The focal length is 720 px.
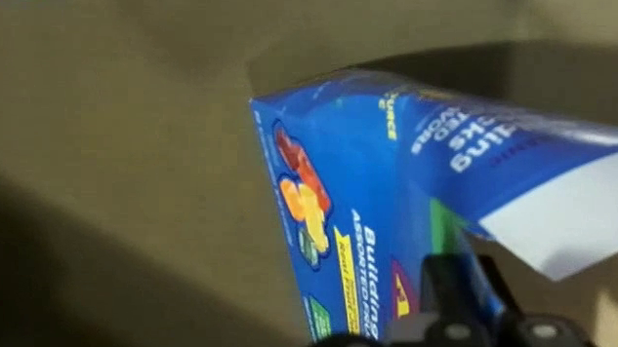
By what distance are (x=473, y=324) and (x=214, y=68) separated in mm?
311

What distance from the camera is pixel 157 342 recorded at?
57.5 cm

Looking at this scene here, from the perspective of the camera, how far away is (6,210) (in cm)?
58.2

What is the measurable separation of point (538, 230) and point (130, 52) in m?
0.345

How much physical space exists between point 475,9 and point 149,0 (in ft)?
0.611

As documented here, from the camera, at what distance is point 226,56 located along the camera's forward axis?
408 millimetres

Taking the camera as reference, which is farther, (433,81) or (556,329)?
(433,81)

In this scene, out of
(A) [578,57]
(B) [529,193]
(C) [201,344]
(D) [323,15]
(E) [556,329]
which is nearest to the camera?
(E) [556,329]

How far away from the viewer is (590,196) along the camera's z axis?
0.469 feet

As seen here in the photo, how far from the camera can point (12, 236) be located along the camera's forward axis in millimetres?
597

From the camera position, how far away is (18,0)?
1.521ft

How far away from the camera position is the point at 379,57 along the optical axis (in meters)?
0.365

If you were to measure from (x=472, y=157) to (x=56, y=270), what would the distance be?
49.5cm

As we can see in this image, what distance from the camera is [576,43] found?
0.317 metres

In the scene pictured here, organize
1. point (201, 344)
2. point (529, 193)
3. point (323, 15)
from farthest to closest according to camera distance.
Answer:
1. point (201, 344)
2. point (323, 15)
3. point (529, 193)

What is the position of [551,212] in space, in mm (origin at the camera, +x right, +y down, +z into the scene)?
(49, 8, 143)

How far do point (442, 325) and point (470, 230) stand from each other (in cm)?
3.2

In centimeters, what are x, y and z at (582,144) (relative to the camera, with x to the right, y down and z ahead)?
(6.0, -0.6, 15.6)

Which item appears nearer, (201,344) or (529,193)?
(529,193)

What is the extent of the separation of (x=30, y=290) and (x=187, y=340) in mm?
163

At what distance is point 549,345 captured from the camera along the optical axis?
12.0cm

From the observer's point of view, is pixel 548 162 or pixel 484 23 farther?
pixel 484 23

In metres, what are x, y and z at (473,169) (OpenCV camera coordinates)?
(0.038, -0.001, 0.165)
